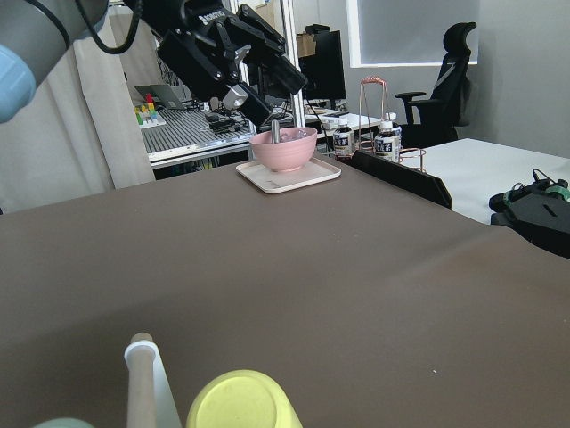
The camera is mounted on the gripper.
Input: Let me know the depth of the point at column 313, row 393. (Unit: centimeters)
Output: 42.6 cm
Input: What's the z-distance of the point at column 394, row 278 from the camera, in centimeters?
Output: 60.0 cm
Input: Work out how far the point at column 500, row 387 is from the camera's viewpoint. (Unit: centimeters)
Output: 40.0 cm
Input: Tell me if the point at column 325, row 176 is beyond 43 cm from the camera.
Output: Yes
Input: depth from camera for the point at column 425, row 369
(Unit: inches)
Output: 17.1 in
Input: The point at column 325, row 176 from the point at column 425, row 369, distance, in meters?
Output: 0.683 m
